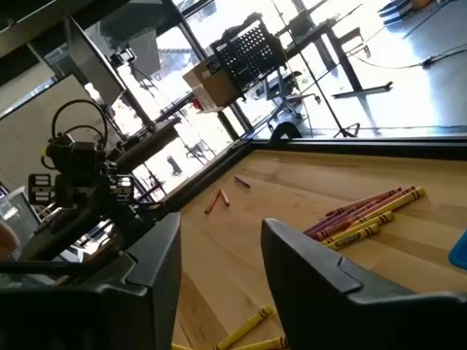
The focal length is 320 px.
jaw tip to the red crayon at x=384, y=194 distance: 33.6 cm
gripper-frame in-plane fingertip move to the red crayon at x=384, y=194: 20.8 cm right, 9.6 cm down
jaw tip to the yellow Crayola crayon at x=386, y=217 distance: 30.3 cm
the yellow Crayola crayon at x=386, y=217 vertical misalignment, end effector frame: 10.6 cm down
